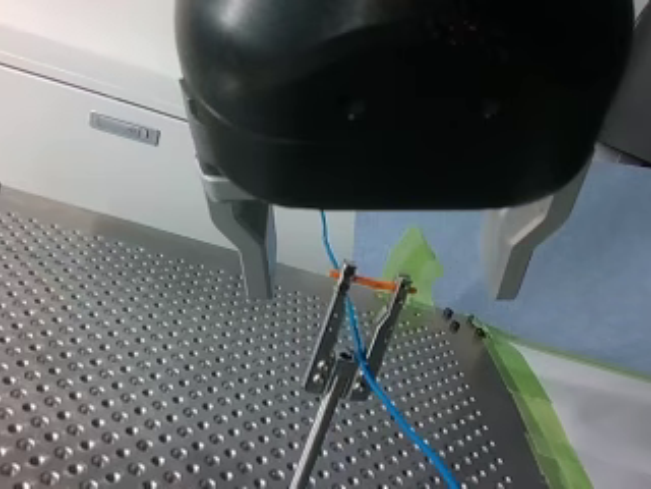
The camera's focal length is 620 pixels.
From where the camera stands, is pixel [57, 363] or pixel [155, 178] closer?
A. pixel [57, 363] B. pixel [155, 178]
A. pixel [57, 363]
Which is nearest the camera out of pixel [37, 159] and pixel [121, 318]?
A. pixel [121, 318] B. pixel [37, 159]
A. pixel [121, 318]
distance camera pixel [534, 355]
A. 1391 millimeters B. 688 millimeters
B. 688 millimeters
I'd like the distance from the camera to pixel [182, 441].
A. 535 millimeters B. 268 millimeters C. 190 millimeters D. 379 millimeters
D. 379 millimeters
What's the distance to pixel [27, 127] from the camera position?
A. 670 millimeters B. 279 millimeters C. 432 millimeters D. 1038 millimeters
D. 1038 millimeters
